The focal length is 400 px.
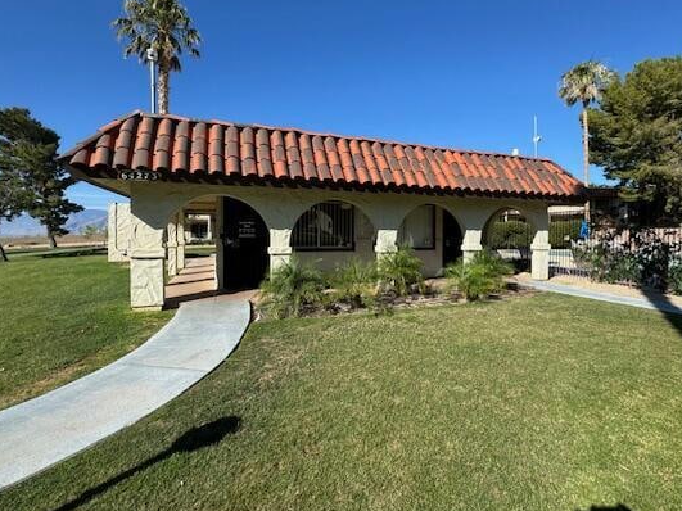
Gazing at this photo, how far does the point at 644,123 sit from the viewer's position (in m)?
25.2

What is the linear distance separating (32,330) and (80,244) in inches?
2010

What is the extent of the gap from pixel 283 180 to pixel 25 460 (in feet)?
20.8

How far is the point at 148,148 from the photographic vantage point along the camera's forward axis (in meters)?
7.91

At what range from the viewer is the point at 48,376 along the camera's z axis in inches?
198

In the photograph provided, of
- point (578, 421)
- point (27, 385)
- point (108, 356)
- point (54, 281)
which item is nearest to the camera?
point (578, 421)

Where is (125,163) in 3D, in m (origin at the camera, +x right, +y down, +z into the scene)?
(-3.99, -1.71, 7.41)

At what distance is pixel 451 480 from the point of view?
2979 mm

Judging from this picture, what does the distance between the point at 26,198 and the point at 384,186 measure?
30104mm

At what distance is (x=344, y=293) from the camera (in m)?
8.86

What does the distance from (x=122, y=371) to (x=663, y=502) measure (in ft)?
17.6

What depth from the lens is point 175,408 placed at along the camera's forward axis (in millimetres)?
4066

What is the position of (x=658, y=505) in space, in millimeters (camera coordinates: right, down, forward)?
(2099, 1646, 2743)

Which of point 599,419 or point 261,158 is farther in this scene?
point 261,158

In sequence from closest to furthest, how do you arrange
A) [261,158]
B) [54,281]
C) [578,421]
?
1. [578,421]
2. [261,158]
3. [54,281]

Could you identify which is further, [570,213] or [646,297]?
[570,213]

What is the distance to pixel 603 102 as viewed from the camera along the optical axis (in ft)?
92.5

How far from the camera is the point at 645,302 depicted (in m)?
9.14

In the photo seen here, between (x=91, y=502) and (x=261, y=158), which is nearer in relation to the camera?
(x=91, y=502)

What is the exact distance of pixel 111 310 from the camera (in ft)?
29.0

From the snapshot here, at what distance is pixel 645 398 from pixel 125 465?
497 centimetres

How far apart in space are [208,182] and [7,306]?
6009 millimetres

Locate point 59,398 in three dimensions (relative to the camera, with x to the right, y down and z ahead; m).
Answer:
(-2.94, 1.49, 4.32)
